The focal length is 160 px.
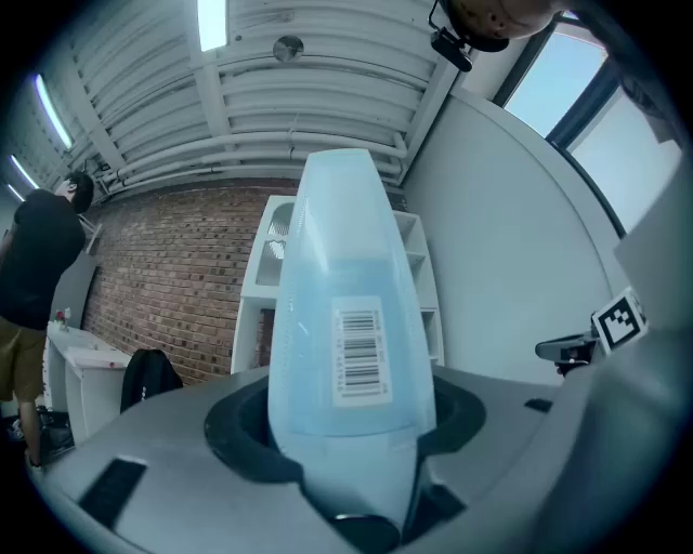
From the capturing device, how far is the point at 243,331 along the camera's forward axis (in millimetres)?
686

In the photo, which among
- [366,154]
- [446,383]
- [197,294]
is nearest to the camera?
[446,383]

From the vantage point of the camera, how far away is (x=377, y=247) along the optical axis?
0.098 m

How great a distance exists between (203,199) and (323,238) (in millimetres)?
2065

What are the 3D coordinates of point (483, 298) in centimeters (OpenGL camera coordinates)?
(73.6, -11.0, -72.6)

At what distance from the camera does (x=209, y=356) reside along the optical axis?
0.824 meters

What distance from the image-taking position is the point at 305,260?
96mm

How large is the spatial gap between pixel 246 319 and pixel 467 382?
88.4cm

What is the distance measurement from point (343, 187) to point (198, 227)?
1.747 m

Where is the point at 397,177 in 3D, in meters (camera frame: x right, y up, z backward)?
(0.514, 1.000, -1.447)

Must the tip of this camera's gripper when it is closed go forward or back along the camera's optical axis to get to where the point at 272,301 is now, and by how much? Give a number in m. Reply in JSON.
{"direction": "forward", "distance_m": 0.646}

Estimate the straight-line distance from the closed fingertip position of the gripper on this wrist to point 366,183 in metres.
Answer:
0.131

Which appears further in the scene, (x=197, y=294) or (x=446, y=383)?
(x=197, y=294)

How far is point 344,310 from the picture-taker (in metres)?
0.081

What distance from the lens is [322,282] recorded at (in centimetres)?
8.9

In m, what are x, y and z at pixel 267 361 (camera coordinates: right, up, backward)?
(-0.483, -0.520, -0.886)

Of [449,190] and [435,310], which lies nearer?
[435,310]

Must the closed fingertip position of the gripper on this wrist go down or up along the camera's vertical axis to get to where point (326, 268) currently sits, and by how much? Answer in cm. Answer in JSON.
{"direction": "up", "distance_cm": 5.9}

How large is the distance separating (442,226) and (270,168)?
167.6 cm

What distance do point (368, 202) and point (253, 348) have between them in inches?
39.30

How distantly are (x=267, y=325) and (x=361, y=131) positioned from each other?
1.874 m

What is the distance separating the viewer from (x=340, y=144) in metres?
1.154

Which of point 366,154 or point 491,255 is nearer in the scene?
point 366,154

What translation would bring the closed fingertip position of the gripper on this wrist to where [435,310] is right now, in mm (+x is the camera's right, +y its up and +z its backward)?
(482, -124, -714)

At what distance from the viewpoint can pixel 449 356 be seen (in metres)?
0.885

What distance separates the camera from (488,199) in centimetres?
70.1

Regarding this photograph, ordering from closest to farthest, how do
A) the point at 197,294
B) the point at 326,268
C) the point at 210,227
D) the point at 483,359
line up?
the point at 326,268 → the point at 483,359 → the point at 197,294 → the point at 210,227
